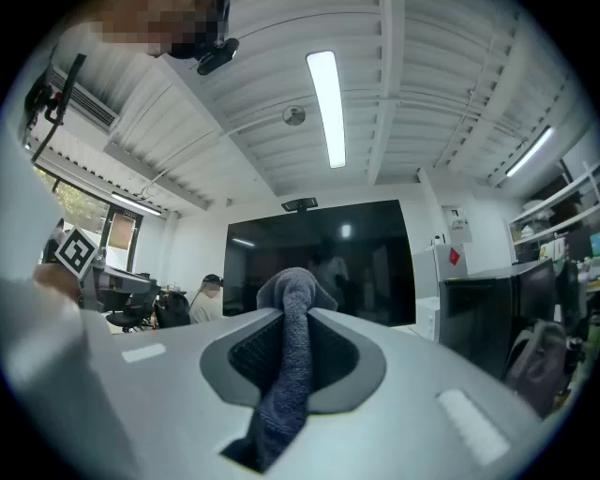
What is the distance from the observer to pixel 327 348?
73mm

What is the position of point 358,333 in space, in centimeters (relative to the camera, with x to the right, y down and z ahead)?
(3.0, 5.0, 6.2)

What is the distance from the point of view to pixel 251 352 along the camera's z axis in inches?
2.44

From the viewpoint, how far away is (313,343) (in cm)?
8.5

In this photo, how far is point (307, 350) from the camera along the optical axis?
0.079 meters

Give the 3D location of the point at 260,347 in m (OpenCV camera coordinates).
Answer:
(-0.023, 0.065, 0.069)

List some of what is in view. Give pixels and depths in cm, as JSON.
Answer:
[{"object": "cloth", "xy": [289, 356], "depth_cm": 7.6}]

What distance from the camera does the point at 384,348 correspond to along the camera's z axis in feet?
0.155

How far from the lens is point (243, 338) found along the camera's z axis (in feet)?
0.192

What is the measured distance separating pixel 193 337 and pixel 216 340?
0.039 ft

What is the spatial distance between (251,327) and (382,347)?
67 mm

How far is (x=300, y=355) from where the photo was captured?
7.6cm

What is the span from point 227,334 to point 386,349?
75 millimetres

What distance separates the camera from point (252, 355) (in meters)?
0.062
